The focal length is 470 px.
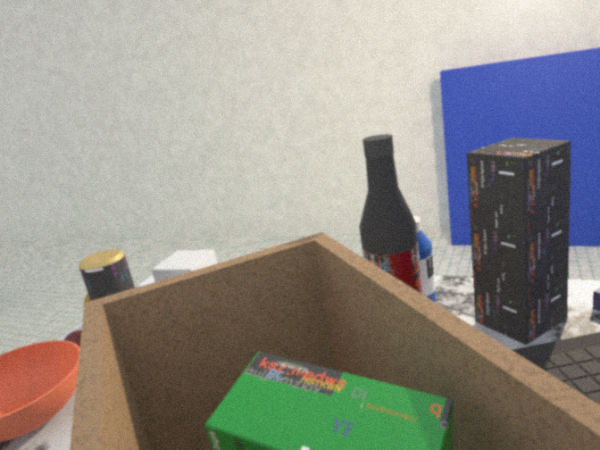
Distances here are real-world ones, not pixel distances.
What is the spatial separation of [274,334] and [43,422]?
0.889ft

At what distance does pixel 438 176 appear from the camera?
280.9 centimetres

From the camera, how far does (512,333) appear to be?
502 mm

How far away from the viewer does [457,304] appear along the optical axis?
591 mm

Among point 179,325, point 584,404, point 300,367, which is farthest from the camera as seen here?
point 179,325

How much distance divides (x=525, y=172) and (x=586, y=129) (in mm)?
2183

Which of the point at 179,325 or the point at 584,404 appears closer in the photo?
the point at 584,404

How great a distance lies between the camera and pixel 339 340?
0.414 m

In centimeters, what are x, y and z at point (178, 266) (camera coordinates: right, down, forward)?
(-17.0, 5.8, 65.9)

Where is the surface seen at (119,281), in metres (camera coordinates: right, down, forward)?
(-0.216, 0.068, 0.565)

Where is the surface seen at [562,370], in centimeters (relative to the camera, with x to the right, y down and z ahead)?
(23.9, 13.3, 43.1)

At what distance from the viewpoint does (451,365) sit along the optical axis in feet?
0.828

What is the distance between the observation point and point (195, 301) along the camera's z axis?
37.8 centimetres

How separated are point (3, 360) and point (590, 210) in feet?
8.396

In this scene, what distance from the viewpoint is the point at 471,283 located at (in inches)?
24.94

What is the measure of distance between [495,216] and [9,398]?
0.574 m

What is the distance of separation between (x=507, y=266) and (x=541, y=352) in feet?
0.288

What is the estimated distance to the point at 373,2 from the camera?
8.518 feet

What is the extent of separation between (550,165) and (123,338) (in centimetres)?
41.0

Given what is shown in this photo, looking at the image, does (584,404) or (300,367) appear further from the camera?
(300,367)

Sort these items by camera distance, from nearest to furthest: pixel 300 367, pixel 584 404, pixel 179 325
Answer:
1. pixel 584 404
2. pixel 300 367
3. pixel 179 325

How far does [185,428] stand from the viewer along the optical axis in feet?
1.320
